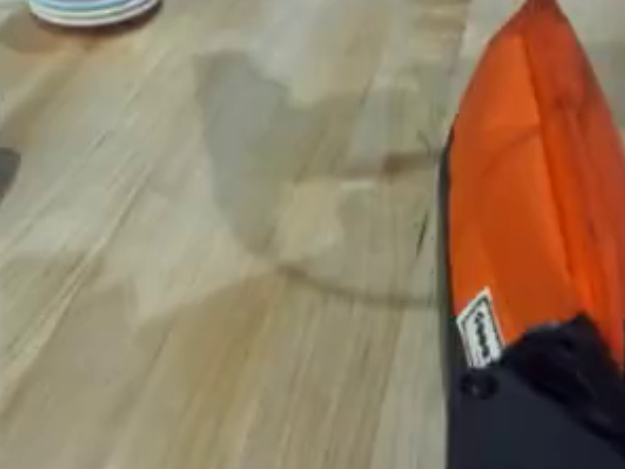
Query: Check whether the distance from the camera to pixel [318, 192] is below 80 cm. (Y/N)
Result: Y
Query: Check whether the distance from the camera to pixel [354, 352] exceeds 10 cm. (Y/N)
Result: Y
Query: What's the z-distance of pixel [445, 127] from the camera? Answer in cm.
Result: 40.6
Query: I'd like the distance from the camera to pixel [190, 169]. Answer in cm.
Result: 39.4
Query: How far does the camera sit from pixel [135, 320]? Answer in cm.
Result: 32.6
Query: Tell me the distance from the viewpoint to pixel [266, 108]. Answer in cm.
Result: 42.8
